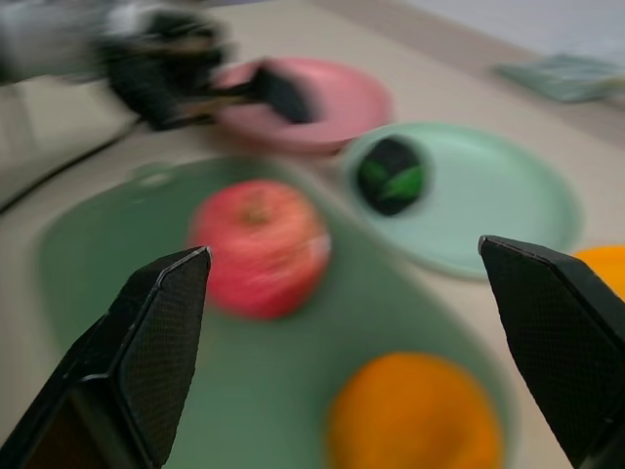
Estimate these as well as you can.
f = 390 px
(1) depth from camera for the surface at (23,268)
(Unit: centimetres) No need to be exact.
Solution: Approx. 25 cm.
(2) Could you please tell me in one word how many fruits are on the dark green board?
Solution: Two
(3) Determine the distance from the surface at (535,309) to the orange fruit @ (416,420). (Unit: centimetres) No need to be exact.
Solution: Approx. 9 cm.
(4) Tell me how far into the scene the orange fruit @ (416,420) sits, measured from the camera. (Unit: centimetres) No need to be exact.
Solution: Approx. 15 cm.
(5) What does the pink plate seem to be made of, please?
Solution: It seems to be made of plastic.
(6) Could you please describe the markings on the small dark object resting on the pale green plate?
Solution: It has bright green patches on a dark, nearly black surface.
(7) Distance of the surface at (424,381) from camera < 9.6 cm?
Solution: No.
